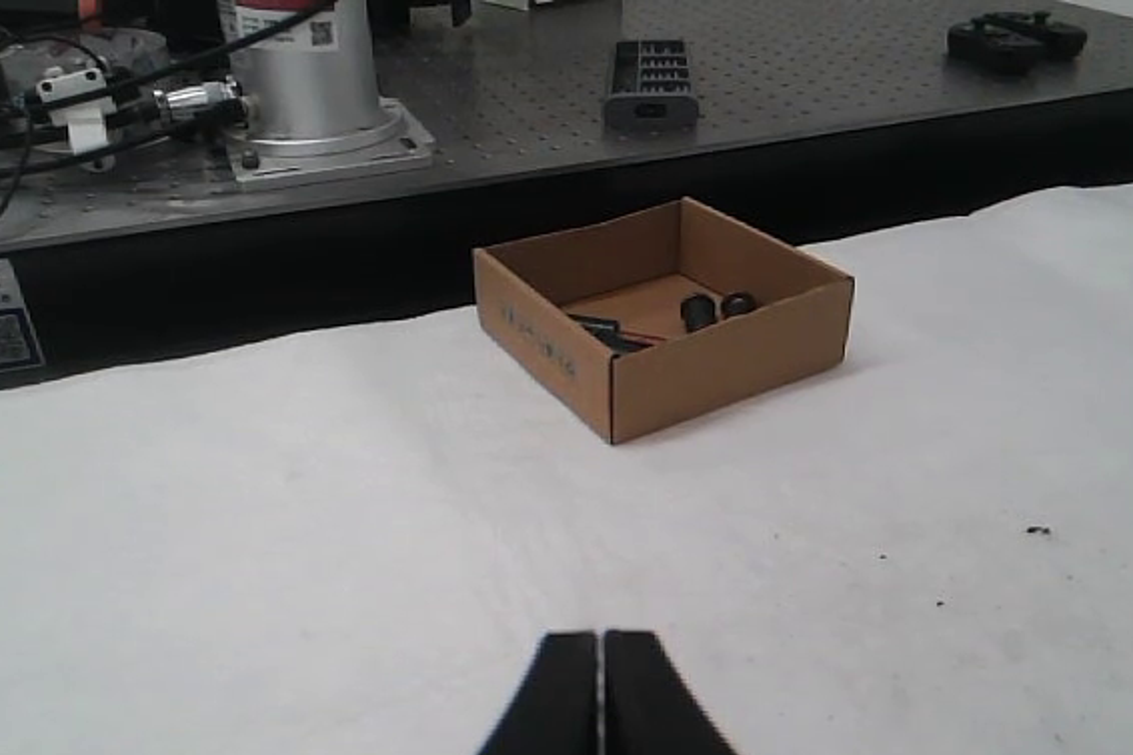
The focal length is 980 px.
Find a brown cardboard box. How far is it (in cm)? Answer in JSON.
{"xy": [631, 269], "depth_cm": 61.6}
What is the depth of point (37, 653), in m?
0.372
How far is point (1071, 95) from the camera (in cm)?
76.4
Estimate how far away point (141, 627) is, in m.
0.382
